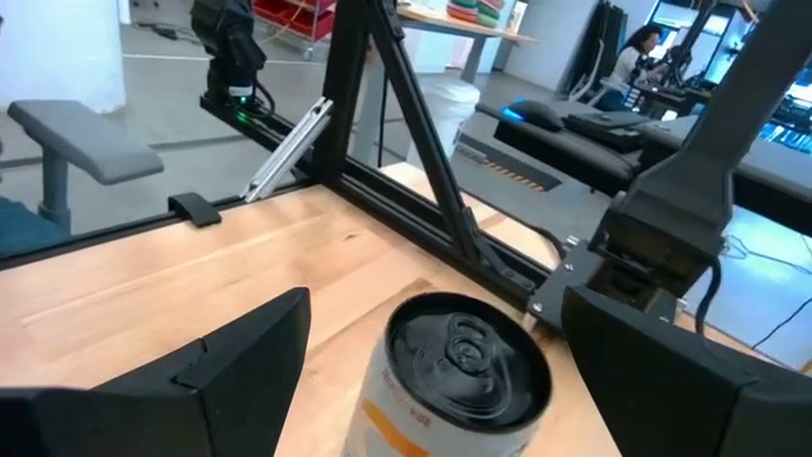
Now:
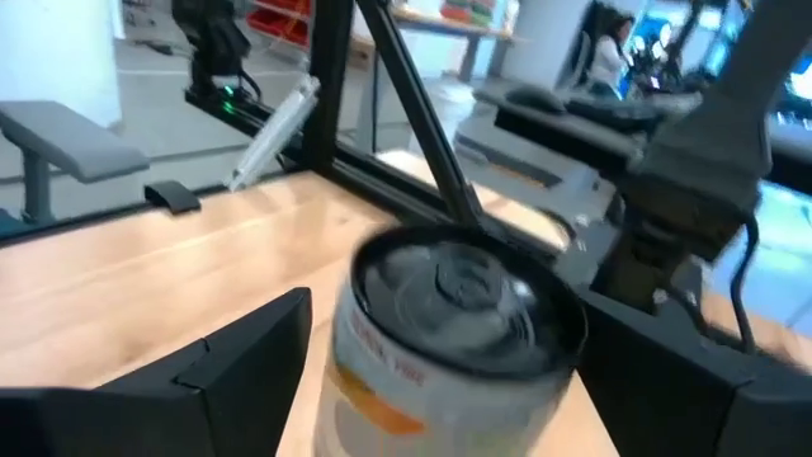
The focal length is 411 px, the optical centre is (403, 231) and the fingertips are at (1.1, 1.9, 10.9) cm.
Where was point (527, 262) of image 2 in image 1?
[514, 330]
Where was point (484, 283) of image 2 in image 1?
[480, 350]
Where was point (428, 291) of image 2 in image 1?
[438, 356]
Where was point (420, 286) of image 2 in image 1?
[433, 352]
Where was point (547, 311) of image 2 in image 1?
[524, 373]
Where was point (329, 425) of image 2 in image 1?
[359, 443]
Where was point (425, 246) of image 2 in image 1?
[439, 317]
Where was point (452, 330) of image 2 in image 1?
[453, 387]
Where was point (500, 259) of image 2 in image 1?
[494, 328]
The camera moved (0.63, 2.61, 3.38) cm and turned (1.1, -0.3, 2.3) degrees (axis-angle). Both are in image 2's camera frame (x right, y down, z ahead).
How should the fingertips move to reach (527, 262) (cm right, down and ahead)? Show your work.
In image 1: (514, 330)
Lens distortion: small
Corrected for the turn = (514, 330) rotated by (-1.1, 0.3, -2.3) degrees = (521, 334)
Disparity in y = 334 - 262 = 72 px
Pixels from centre = 334 - 231 = 103 px
Depth = (focal length * move down - pixels from centre * move ahead) / disparity = (411 * 2.61 - 103 * 3.38) / 72 = (1072.71 - 348.14) / 72 = 724.57 / 72 = 10.1 cm
Right of the camera = (x - centre x) * depth / focal length = (527 - 403) * 10.1 / 411 = 3.0 cm
Down from the camera = (y - centre y) * depth / focal length = (262 - 231) * 10.1 / 411 = 0.8 cm
From the fingertips = (right, down, depth) - fingertips = (3.0, 0.8, 10.1) - (1.1, 1.9, 10.9) = (1.9, -1.1, -0.8) cm
Is that point where the fingertips would close? maybe
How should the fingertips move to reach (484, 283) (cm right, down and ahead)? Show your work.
In image 1: (480, 350)
Lens distortion: small
Corrected for the turn = (480, 350) rotated by (-1.1, 0.3, -2.3) degrees = (488, 355)
Disparity in y = 355 - 283 = 72 px
Pixels from centre = 355 - 231 = 124 px
Depth = (focal length * move down - pixels from centre * move ahead) / disparity = (411 * 2.61 - 124 * 3.38) / 72 = (1072.71 - 419.12) / 72 = 653.59 / 72 = 9.1 cm
Right of the camera = (x - centre x) * depth / focal length = (484 - 403) * 9.1 / 411 = 1.8 cm
Down from the camera = (y - centre y) * depth / focal length = (283 - 231) * 9.1 / 411 = 1.2 cm
From the fingertips = (right, down, depth) - fingertips = (1.8, 1.2, 9.1) - (1.1, 1.9, 10.9) = (0.7, -0.7, -1.8) cm
Is that point where the fingertips would close? maybe
